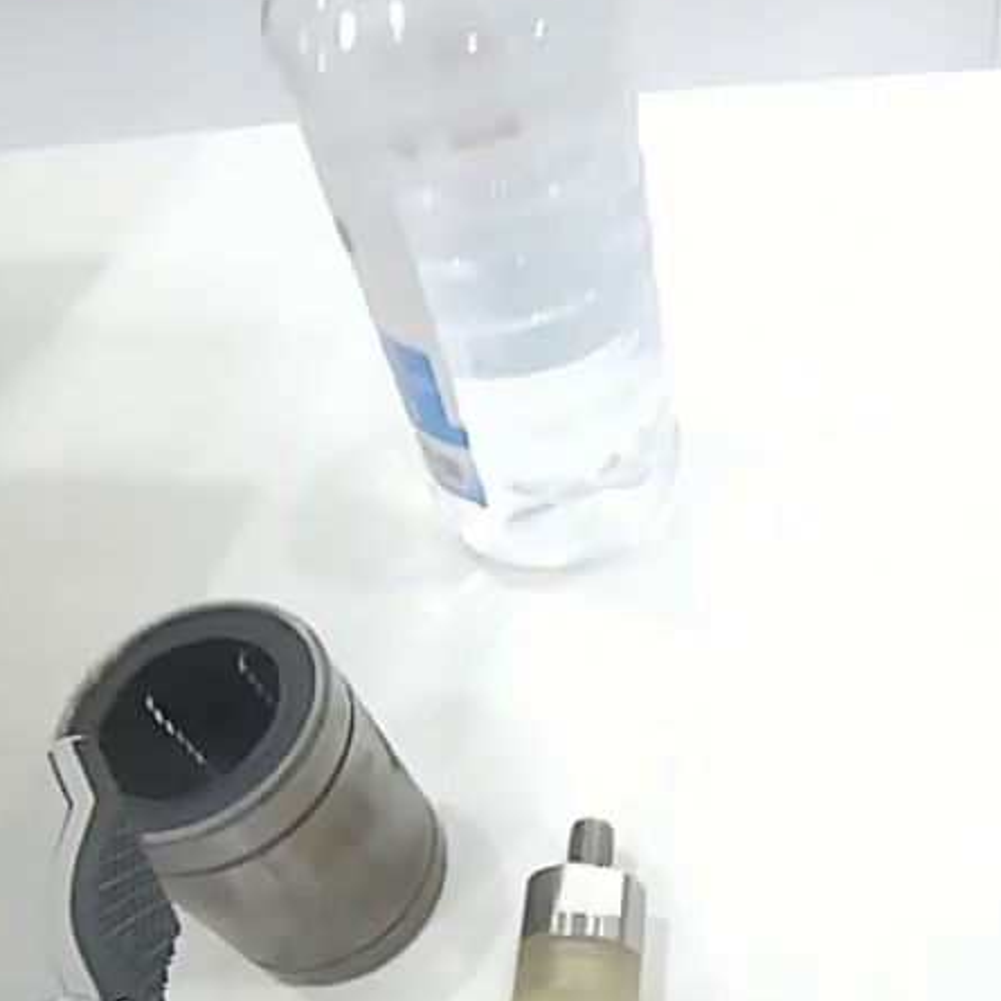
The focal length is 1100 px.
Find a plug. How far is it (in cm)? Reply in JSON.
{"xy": [583, 997], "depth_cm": 20.7}
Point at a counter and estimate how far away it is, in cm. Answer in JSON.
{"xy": [900, 325], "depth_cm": 32.9}
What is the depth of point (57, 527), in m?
0.33
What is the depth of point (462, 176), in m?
0.21
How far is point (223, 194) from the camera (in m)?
0.43
